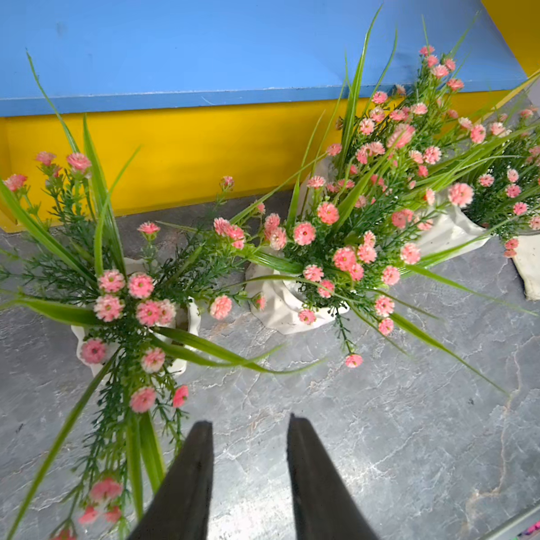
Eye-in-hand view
sideways move to the white pot at (192, 321):
3.8 centimetres left
the white pot at (192, 321) along-axis offset from the gripper tips:
11.4 centimetres
lateral correction for the blue board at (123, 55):
Left
